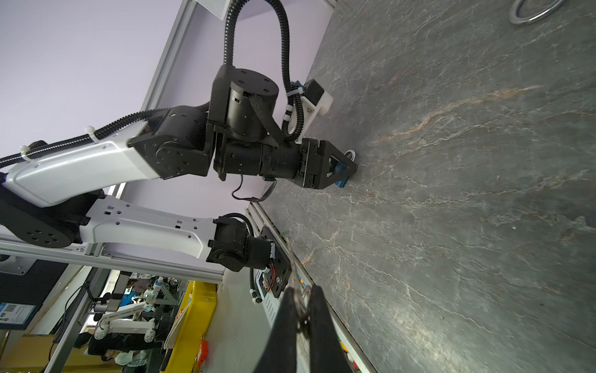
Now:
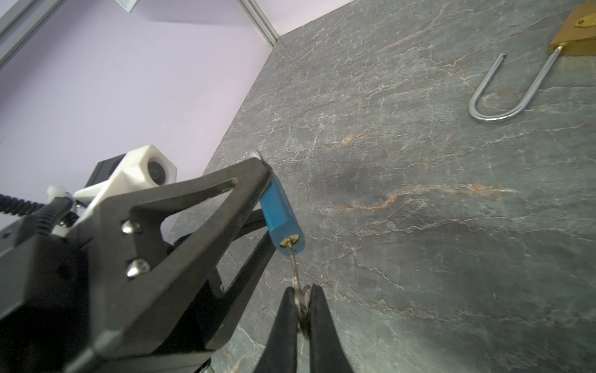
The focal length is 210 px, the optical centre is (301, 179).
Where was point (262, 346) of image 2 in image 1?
[326, 239]
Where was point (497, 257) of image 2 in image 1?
[507, 147]
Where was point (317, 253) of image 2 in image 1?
[364, 175]
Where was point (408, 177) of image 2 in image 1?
[442, 98]
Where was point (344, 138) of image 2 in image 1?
[390, 79]
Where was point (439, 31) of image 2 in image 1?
out of view
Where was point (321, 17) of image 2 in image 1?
out of view
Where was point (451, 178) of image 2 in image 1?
[480, 89]
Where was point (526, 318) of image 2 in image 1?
[521, 188]
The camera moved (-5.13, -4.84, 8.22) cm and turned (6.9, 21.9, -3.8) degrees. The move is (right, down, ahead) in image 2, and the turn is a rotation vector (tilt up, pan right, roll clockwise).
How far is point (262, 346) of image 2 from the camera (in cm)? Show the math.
Match in image 1: (326, 239)
Lens distortion: small, but non-square pixels can throw off triangulation
Estimated depth ~ 24.9 cm
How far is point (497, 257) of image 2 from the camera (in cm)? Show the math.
Match in image 1: (507, 147)
Lens distortion: small
Without the rotation = (507, 147) rotated by (-6.9, -21.9, 3.8) degrees = (388, 185)
Disparity in x = 388 - 497 = -109 px
Pixels from centre = 388 - 301 = 87 px
Depth = (focal length * move right - pixels from centre * move ahead) / disparity = (210 * (-5.13) - 87 * 8.22) / (-109) = (-1077.3 - 715.14) / (-109) = -1792.44 / (-109) = 16.4 cm
